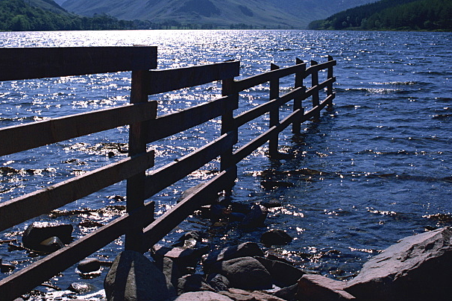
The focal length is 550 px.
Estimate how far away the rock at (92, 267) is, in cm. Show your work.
Edge pixels: (77, 264), (104, 264)
Real size ≈ 34.4 cm
Apparent size = 104 - 77 = 27 px
Distance from the camera = focal length · real size / apparent size = 550 · 34.4 / 27 = 700.7 cm
